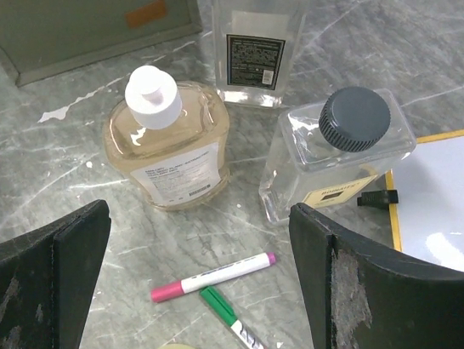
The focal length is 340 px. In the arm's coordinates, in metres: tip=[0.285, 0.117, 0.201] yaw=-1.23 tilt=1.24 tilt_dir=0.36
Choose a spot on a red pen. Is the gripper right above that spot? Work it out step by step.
Red pen: at (210, 277)
Spot straight below the gripper: (219, 254)
Offset right in the image ≈ -0.008 m
Offset up in the image ≈ -0.023 m
Image right, in the arm's axes = (cos(yaw), sin(yaw)) = (cos(-1.23), sin(-1.23)) = (0.334, -0.942)
Image up, in the arm's axes = (-sin(yaw), cos(yaw)) = (0.942, 0.334)
Move = offset right × image right + offset up × image up = -0.008 × (0.334, -0.942) + (-0.023) × (0.942, 0.334) = (-0.024, 0.000) m
Target = tip + move = (0.285, 0.117) + (-0.024, 0.000) = (0.261, 0.117) m
Distance to move = √((-0.024)² + 0.000²) = 0.024 m
Lined up (within 0.02 m)? 0.024 ≥ 0.02, so no
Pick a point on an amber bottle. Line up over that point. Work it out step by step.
Amber bottle: at (167, 145)
Spot straight below the gripper: (219, 254)
Offset right in the image ≈ -0.027 m
Offset up in the image ≈ 0.052 m
Image right, in the arm's axes = (cos(yaw), sin(yaw)) = (cos(-1.23), sin(-1.23)) = (0.334, -0.942)
Image up, in the arm's axes = (-sin(yaw), cos(yaw)) = (0.942, 0.334)
Move = offset right × image right + offset up × image up = -0.027 × (0.334, -0.942) + 0.052 × (0.942, 0.334) = (0.040, 0.043) m
Target = tip + move = (0.285, 0.117) + (0.040, 0.043) = (0.325, 0.160) m
Distance to move = √(0.040² + 0.043²) = 0.059 m
Lined up before moving (within 0.02 m)? 0.059 ≥ 0.02, so no
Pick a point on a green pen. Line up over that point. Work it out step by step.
Green pen: at (233, 315)
Spot straight below the gripper: (219, 254)
Offset right in the image ≈ 0.012 m
Offset up in the image ≈ -0.055 m
Image right, in the arm's axes = (cos(yaw), sin(yaw)) = (cos(-1.23), sin(-1.23)) = (0.334, -0.942)
Image up, in the arm's axes = (-sin(yaw), cos(yaw)) = (0.942, 0.334)
Move = offset right × image right + offset up × image up = 0.012 × (0.334, -0.942) + (-0.055) × (0.942, 0.334) = (-0.048, -0.030) m
Target = tip + move = (0.285, 0.117) + (-0.048, -0.030) = (0.237, 0.087) m
Distance to move = √((-0.048)² + (-0.030)²) = 0.057 m
Lined up before moving (within 0.02 m)? 0.057 ≥ 0.02, so no
